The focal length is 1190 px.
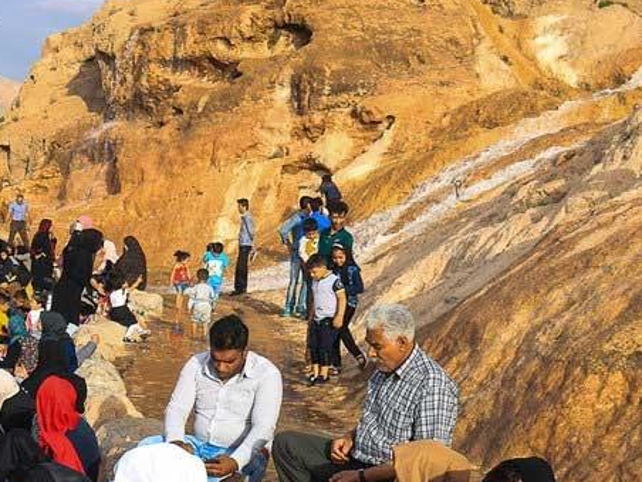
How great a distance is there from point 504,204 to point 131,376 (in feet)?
20.7

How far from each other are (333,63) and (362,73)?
737 millimetres

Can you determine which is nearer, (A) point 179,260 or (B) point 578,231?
(B) point 578,231

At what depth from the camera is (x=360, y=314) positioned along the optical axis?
15.3m

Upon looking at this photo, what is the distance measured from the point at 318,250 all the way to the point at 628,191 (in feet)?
10.6

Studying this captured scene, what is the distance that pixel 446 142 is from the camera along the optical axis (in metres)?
25.2

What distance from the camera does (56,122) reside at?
38190mm

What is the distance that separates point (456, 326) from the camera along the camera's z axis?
10.5 meters

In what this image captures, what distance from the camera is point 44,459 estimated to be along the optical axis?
603cm

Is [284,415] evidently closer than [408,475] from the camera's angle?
No

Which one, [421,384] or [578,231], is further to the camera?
[578,231]

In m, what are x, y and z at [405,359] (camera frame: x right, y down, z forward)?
(0.39, 0.55, 5.56)

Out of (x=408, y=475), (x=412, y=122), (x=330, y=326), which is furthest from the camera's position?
(x=412, y=122)

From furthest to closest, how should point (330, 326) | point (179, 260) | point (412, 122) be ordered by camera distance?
1. point (412, 122)
2. point (179, 260)
3. point (330, 326)

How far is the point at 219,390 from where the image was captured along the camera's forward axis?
607 centimetres

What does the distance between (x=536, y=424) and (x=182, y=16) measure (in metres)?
24.5

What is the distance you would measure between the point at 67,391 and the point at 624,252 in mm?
5230

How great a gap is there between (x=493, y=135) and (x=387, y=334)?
19693 mm

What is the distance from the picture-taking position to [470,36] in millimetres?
28340

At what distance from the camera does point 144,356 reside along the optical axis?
1453 cm

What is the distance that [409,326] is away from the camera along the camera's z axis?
550cm

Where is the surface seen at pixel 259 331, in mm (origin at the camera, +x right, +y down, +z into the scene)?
(-850, 1250, 16312)

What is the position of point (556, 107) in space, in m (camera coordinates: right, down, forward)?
(4.84, -2.74, 25.24)
